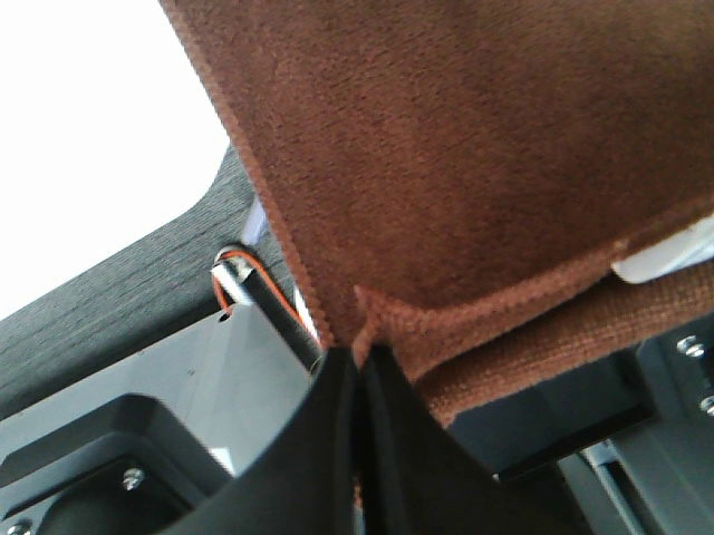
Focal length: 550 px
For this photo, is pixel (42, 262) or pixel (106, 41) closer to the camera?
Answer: pixel (106, 41)
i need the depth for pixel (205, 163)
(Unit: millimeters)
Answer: 238
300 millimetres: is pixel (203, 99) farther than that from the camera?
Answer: no
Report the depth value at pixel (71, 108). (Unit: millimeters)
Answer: 225
